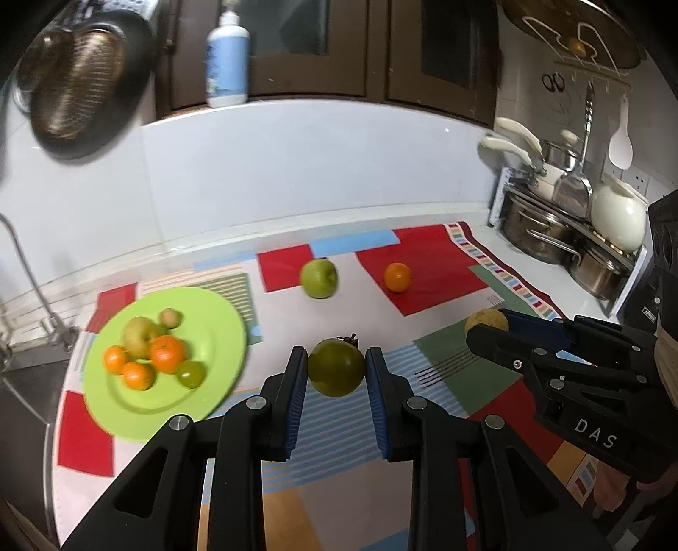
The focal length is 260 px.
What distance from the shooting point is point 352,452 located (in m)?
0.185

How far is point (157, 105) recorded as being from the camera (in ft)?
0.852

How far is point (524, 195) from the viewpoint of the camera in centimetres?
45.4

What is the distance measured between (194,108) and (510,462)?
19.02 inches

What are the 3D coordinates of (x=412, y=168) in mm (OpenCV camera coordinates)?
(143, -225, 438)

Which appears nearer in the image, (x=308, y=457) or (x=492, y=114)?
(x=308, y=457)

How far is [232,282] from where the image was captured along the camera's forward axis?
13.85 inches

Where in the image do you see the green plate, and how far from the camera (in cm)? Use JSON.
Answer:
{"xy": [220, 335], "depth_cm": 26.6}

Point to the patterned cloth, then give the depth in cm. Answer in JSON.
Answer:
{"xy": [428, 373], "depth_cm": 25.0}

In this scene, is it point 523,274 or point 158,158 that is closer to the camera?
point 158,158

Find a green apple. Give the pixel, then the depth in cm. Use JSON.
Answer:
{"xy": [319, 278], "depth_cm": 31.8}

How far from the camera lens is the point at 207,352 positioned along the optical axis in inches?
9.98

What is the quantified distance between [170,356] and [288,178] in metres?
0.296

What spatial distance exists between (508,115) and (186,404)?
0.853m

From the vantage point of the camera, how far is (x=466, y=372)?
0.814 feet

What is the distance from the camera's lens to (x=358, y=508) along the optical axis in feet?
0.475

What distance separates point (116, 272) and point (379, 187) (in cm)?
47.7

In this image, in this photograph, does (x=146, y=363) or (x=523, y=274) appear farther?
(x=523, y=274)

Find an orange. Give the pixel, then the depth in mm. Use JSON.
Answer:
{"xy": [397, 276], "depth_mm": 337}

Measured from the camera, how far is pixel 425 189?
479 mm

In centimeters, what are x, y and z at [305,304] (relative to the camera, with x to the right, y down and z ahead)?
(-3.9, 2.2, 33.1)

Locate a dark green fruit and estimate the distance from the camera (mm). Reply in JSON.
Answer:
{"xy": [336, 367], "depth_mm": 113}
